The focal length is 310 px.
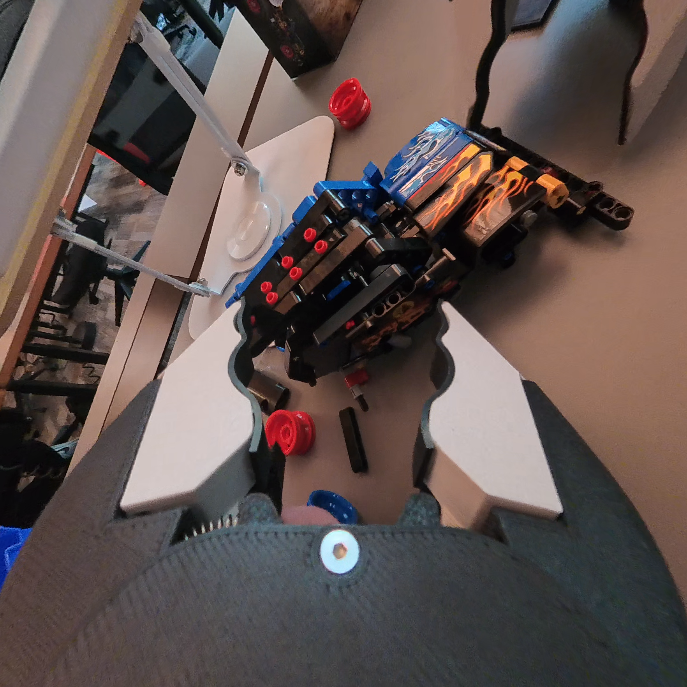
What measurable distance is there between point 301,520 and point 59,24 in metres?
0.276

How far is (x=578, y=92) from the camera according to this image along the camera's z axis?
16.8 cm

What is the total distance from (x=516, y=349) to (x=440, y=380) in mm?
81

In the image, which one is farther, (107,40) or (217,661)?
(107,40)

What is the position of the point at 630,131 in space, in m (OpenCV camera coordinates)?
(0.128, -0.095, 0.137)

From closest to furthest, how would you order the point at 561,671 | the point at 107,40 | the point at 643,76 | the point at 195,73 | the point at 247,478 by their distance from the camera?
the point at 561,671 < the point at 247,478 < the point at 643,76 < the point at 107,40 < the point at 195,73

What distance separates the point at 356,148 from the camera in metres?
0.259

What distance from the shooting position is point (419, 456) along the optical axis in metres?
0.078

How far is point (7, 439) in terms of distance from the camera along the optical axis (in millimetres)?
1271

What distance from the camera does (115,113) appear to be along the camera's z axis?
2.985 ft

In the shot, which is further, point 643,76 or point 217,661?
point 643,76

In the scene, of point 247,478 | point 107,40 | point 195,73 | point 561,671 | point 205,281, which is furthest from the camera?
point 195,73

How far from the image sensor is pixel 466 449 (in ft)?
0.230

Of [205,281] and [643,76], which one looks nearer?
[643,76]

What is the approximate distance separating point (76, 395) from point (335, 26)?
79.49 inches

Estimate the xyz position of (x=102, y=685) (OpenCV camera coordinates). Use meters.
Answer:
(-0.029, 0.041, 0.039)

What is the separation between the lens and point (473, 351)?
99 millimetres

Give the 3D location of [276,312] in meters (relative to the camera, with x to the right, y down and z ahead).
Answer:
(-0.031, -0.015, 0.147)

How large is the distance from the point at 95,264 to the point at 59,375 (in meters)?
1.771

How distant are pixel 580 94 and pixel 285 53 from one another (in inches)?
11.34

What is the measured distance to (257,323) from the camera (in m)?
0.152

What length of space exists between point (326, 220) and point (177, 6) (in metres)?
4.875

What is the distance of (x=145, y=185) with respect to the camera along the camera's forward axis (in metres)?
2.763
